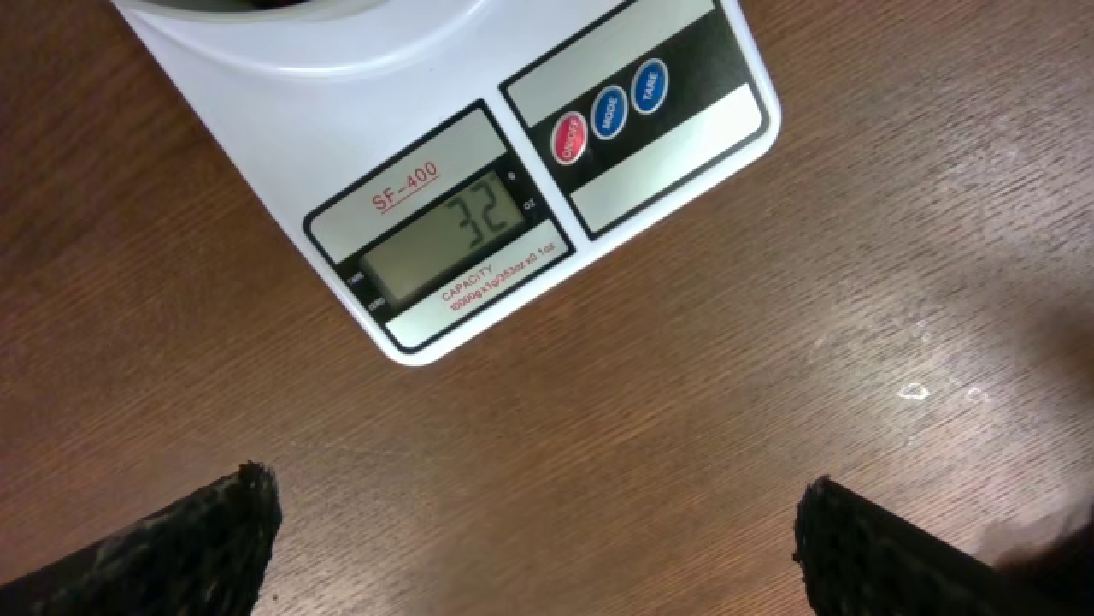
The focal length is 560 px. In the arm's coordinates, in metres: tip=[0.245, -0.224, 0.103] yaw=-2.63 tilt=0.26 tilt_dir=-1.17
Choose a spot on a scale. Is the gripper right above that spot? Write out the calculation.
Scale: pixel (465, 137)
Where the gripper would land: (536, 339)
Offset right in the image ≈ -0.022 m
Offset up in the image ≈ 0.069 m
Image right, in the arm's axes = (cos(yaw), sin(yaw)) = (cos(-2.63), sin(-2.63)) = (-0.872, -0.490)
Image up, in the arm's axes = (-sin(yaw), cos(yaw)) = (0.490, -0.872)
Move = offset right × image right + offset up × image up = -0.022 × (-0.872, -0.490) + 0.069 × (0.490, -0.872) = (0.053, -0.049) m
Target = tip + move = (0.245, -0.224) + (0.053, -0.049) = (0.298, -0.273) m
Distance to move = √(0.053² + (-0.049)²) = 0.072 m
Lined up (within 0.02 m)? 0.072 ≥ 0.02, so no
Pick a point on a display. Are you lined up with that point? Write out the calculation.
Display: pixel (476, 219)
Where the gripper would land: (536, 339)
Offset right in the image ≈ -0.020 m
Offset up in the image ≈ 0.044 m
Image right, in the arm's axes = (cos(yaw), sin(yaw)) = (cos(-2.63), sin(-2.63)) = (-0.872, -0.490)
Image up, in the arm's axes = (-sin(yaw), cos(yaw)) = (0.490, -0.872)
Move = offset right × image right + offset up × image up = -0.020 × (-0.872, -0.490) + 0.044 × (0.490, -0.872) = (0.039, -0.029) m
Target = tip + move = (0.245, -0.224) + (0.039, -0.029) = (0.284, -0.253) m
Distance to move = √(0.039² + (-0.029)²) = 0.049 m
Lined up (within 0.02 m)? 0.049 ≥ 0.02, so no
